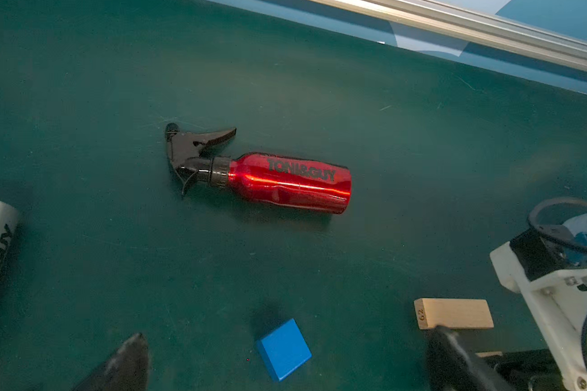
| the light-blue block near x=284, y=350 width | 3.2cm |
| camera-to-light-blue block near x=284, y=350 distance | 22.7cm |
